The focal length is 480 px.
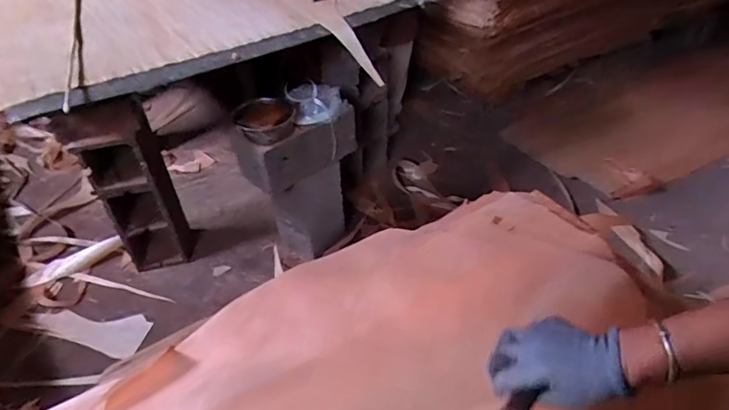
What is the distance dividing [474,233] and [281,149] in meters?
0.798

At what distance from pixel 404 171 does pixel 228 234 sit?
841 mm

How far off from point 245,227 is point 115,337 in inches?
24.92

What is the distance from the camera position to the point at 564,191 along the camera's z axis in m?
2.121

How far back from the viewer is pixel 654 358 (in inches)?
17.53

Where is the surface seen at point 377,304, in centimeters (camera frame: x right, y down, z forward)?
(2.3, 17.1, 81.9)

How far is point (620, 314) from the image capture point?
2.673ft

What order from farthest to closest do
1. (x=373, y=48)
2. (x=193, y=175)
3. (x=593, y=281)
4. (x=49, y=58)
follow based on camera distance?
(x=193, y=175) > (x=373, y=48) > (x=49, y=58) > (x=593, y=281)

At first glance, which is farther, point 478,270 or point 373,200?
point 373,200

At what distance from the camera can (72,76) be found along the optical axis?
4.092ft

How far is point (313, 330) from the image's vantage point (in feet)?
2.577

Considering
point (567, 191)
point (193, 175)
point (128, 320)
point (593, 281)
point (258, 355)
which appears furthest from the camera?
point (193, 175)

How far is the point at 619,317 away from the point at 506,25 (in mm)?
1633

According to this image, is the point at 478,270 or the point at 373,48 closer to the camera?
the point at 478,270

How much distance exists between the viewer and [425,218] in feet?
6.586

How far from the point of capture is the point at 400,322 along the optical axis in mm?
776

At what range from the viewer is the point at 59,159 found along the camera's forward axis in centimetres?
240.8

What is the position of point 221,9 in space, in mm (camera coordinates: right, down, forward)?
(-477, -652, 1592)

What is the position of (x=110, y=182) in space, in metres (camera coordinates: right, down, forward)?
(-0.833, -0.073, 1.566)

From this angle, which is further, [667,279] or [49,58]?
[667,279]

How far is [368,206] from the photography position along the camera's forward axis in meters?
2.019

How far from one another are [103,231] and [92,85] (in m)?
1.140

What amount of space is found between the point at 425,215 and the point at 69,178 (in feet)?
5.963
